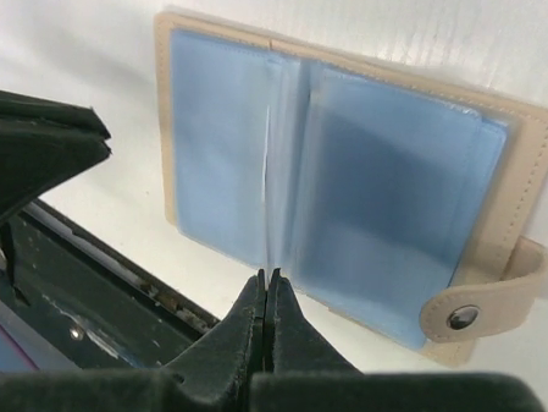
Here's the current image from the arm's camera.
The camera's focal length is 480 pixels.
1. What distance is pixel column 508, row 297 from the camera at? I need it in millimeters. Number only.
133
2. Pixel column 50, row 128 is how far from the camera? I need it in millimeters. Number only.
165
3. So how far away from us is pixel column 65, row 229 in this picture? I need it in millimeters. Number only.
339
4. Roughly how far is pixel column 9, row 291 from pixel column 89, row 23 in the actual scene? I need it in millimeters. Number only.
301
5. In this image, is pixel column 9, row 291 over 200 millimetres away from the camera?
Yes.
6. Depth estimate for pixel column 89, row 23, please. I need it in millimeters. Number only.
239
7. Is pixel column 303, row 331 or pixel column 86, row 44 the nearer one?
pixel column 303, row 331
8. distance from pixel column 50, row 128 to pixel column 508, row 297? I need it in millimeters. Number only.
155
